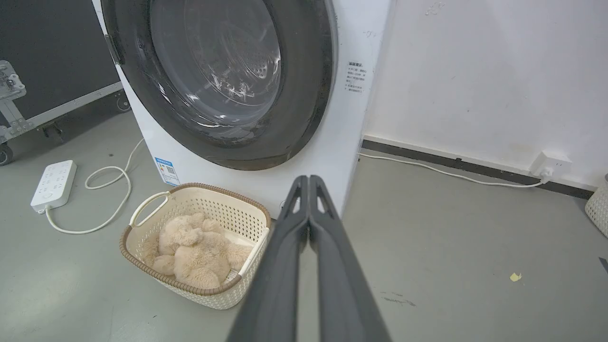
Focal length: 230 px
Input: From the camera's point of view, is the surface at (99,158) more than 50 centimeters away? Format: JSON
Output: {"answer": true}
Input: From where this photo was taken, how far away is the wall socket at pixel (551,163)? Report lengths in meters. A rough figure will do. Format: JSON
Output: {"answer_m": 0.80}
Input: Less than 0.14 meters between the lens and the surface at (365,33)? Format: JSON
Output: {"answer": false}
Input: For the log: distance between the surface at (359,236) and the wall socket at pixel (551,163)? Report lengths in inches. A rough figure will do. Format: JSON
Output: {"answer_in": 30}
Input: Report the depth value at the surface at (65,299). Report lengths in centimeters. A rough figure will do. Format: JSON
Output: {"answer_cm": 53}
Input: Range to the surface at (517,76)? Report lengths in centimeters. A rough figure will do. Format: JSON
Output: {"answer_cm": 73}
